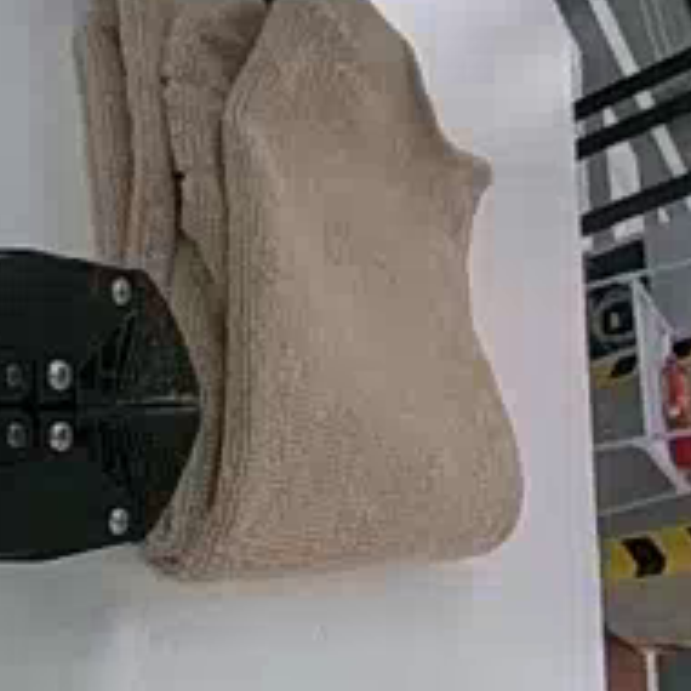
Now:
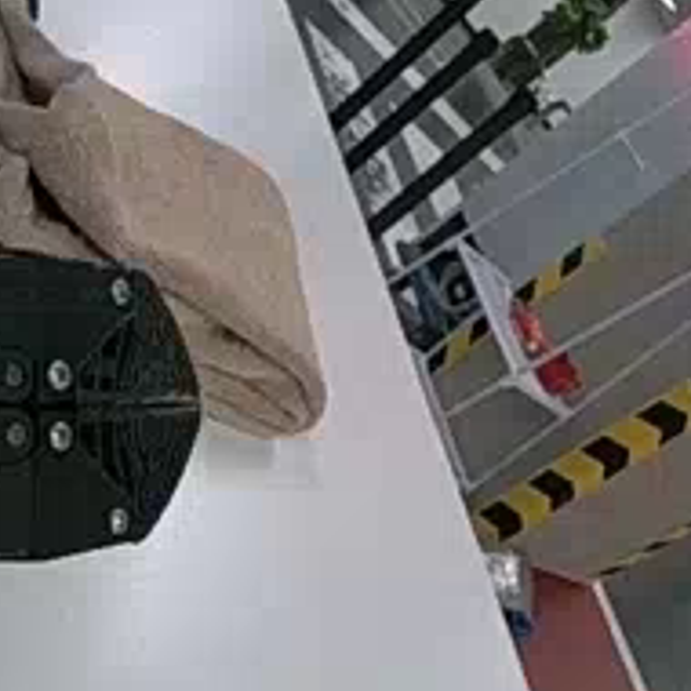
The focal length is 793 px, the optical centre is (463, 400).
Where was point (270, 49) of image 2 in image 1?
[544, 112]
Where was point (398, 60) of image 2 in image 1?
[634, 81]
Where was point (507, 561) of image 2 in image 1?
hidden
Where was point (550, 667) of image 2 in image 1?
out of view
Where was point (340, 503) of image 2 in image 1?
out of view
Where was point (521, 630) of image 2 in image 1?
hidden
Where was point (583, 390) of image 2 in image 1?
out of view
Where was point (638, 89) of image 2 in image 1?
out of view
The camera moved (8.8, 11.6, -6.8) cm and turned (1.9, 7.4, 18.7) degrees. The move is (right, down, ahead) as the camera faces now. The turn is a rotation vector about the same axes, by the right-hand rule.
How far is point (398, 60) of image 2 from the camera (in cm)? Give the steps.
In image 1: (634, 81)
Lens distortion: small
Corrected for the turn = (634, 81) rotated by (-1.9, -7.4, -18.7) degrees = (426, 93)
Shift in y = 93 - 60 = 33 px
Pixels from centre = 93 - 400 = -307 px
Depth = (focal length · move down - pixels from centre · move ahead) / shift = (793 · 11.6 - (-307) · (-6.8)) / 33 = (9198.8 - 2087.6) / 33 = 7111.2 / 33 = 215.5 cm
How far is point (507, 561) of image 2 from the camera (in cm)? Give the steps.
In image 1: hidden, so can't triangulate
Depth ≈ 217.8 cm
